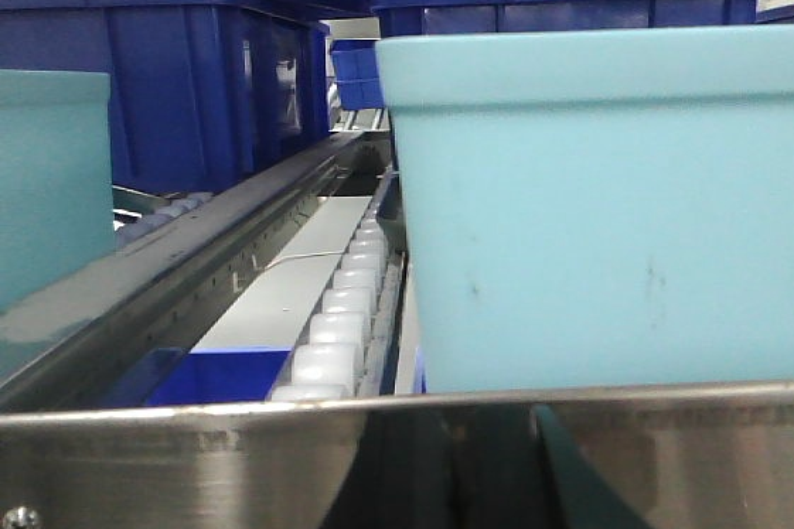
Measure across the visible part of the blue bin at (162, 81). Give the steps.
Actual size ≈ 15.1 cm
Edges: (158, 192), (166, 6)
Apparent size = √((166 − 158)² + (192 − 6)²) = 186 px
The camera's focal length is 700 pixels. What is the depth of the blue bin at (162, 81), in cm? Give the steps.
Distance = focal length × actual size ÷ apparent size = 700 × 15.1 ÷ 186 = 56.8 cm
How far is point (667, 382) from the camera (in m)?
0.230
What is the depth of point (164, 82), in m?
0.576
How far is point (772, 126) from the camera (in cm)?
20.2
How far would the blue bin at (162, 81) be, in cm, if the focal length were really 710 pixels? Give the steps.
Distance = focal length × actual size ÷ apparent size = 710 × 15.1 ÷ 186 = 57.6 cm
